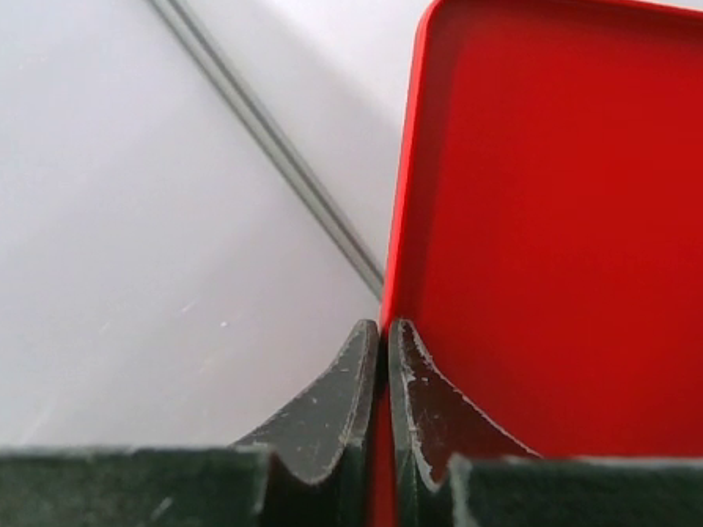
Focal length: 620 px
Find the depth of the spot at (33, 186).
69.1 cm
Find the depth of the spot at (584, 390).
15.9 cm
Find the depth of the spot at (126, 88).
74.3 cm
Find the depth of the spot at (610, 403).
15.9 cm
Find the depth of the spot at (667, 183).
15.7 cm
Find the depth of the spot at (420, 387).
9.9 cm
